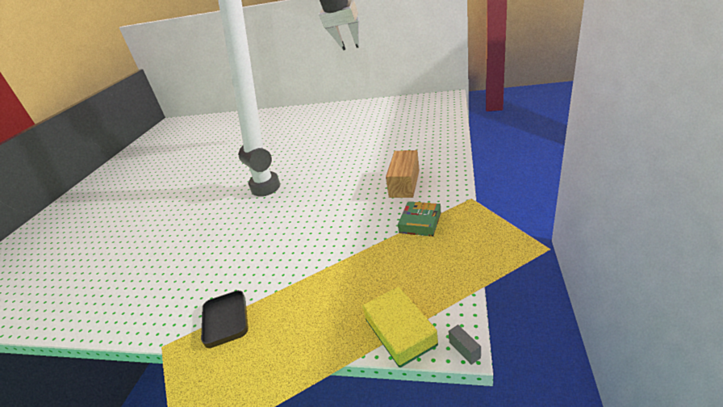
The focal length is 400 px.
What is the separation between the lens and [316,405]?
52.70 inches

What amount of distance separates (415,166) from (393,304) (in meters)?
0.414

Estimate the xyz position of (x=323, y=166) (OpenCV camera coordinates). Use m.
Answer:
(-0.108, -0.104, 1.140)

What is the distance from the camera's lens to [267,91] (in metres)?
1.576

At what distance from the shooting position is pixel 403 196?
3.111 ft

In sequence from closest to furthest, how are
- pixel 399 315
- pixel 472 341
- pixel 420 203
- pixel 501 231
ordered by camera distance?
1. pixel 472 341
2. pixel 399 315
3. pixel 501 231
4. pixel 420 203

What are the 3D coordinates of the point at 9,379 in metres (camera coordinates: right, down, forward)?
(-0.957, 0.479, 1.099)

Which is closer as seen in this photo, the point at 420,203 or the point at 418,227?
the point at 418,227

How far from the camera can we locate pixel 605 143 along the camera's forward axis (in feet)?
3.625

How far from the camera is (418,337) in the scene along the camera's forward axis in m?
0.589

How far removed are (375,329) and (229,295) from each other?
0.302 meters

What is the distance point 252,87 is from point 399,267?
540 mm

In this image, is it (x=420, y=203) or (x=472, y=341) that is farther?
(x=420, y=203)

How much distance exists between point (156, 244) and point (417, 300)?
2.119ft

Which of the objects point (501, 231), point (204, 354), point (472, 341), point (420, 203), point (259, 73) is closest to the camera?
point (472, 341)

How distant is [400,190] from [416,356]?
42.6cm

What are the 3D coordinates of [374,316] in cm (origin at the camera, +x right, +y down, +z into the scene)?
(2.1, 17.6, 63.4)

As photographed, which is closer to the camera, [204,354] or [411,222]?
[204,354]

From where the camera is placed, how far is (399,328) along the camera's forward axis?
60.8 cm

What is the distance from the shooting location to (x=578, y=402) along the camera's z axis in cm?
121.4

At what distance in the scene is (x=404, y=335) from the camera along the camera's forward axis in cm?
59.6

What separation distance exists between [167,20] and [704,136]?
1611 mm

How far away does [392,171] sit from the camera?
94.0 centimetres
